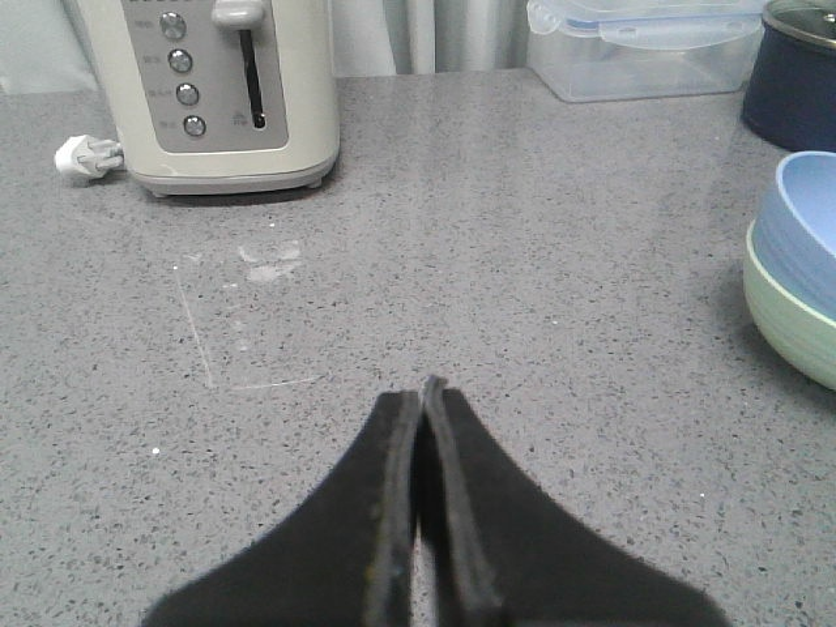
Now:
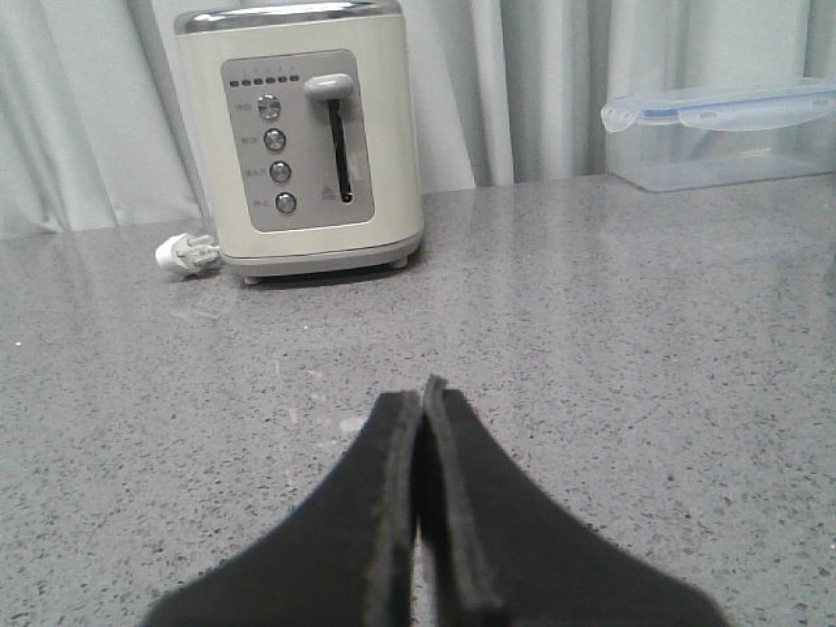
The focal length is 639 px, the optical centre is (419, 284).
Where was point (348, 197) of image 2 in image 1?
[260, 123]
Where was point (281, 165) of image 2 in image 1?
[188, 87]
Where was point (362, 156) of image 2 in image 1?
[275, 82]
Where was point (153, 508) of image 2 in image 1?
[86, 472]
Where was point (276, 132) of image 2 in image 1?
[181, 53]
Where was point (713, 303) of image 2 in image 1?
[597, 256]
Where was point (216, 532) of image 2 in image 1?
[146, 499]
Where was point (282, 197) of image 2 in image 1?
[191, 120]
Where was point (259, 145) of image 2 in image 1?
[163, 65]
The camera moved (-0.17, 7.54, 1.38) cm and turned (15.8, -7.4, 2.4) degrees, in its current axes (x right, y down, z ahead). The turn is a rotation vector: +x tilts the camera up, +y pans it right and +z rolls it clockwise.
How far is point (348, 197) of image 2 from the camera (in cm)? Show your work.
Same point in image 1: (260, 123)
Lens distortion: small
Corrected for the turn = (260, 123) rotated by (-15.8, 7.4, -2.4) degrees = (346, 309)
Shift in y = 309 − 197 = 112 px
Pixels from centre = 309 − 284 = 25 px
Depth = (focal length × move down − pixels from centre × move ahead) ÷ shift = (639 × 7.54 − 25 × 1.38) ÷ 112 = (4818.06 − 34.5) ÷ 112 = 4783.56 ÷ 112 = 42.7 cm
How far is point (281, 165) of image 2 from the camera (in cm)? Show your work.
Same point in image 1: (188, 87)
Lens distortion: small
Corrected for the turn = (188, 87) rotated by (-15.8, 7.4, -2.4) degrees = (282, 280)
Shift in y = 280 − 165 = 115 px
Pixels from centre = 280 − 284 = -4 px
Depth = (focal length × move down − pixels from centre × move ahead) ÷ shift = (639 × 7.54 − (-4) × 1.38) ÷ 115 = (4818.06 − (-5.52)) ÷ 115 = 4823.58 ÷ 115 = 41.9 cm
